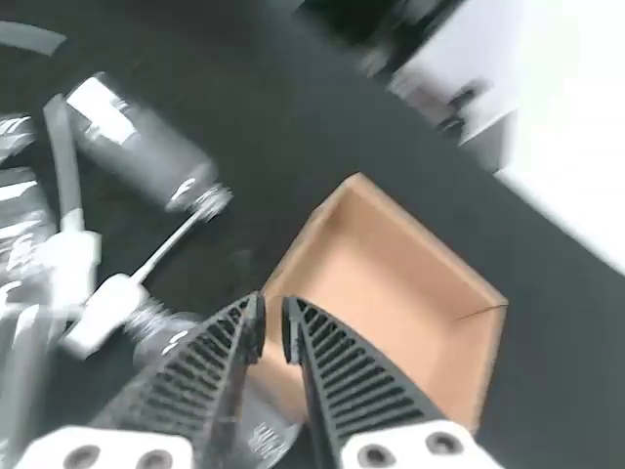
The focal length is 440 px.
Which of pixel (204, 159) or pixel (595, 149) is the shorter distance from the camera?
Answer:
pixel (204, 159)
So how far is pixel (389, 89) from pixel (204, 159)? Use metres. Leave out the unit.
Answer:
0.234
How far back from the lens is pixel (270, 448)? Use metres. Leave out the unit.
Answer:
0.257
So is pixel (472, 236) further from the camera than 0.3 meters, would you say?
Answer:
yes
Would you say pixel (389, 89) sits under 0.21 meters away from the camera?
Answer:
no
